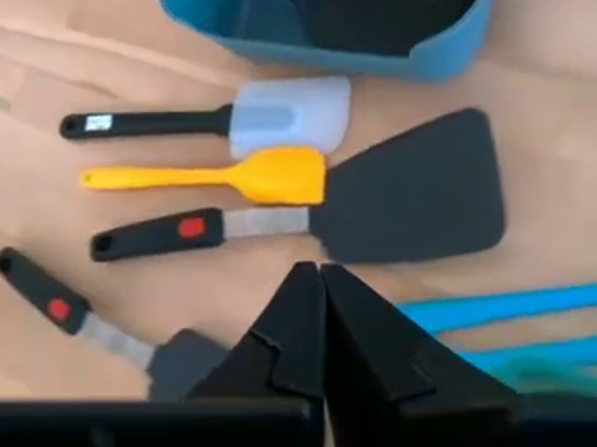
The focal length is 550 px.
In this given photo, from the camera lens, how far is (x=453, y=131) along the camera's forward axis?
289 millimetres

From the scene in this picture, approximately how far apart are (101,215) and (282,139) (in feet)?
0.525

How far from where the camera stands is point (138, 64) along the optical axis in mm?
436

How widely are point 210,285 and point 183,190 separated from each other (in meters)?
0.074

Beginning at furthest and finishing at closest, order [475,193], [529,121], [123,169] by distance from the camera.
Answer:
1. [123,169]
2. [529,121]
3. [475,193]

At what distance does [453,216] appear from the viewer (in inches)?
11.21

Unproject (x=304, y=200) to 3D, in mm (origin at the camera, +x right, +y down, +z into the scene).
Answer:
(3, -16, 353)

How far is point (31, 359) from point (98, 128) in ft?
0.614

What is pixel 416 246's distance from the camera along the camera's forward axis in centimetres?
30.0

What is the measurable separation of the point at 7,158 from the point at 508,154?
1.346 feet

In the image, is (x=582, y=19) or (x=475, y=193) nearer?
(x=475, y=193)

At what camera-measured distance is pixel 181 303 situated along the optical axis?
376 millimetres

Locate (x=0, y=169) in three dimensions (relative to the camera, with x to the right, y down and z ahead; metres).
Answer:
(-0.265, -0.048, 0.469)

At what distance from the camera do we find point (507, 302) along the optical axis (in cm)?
30.0

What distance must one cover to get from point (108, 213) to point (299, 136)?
6.49 inches

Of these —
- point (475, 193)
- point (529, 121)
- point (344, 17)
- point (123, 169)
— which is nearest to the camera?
point (475, 193)

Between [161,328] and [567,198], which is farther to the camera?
[161,328]

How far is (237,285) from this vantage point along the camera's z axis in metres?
0.364

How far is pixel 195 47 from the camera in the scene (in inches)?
16.43

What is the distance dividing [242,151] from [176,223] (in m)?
0.067

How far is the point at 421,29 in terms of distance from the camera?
0.344m

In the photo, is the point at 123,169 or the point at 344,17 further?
the point at 123,169

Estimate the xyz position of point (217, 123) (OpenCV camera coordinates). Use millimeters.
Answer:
(-59, -73, 389)
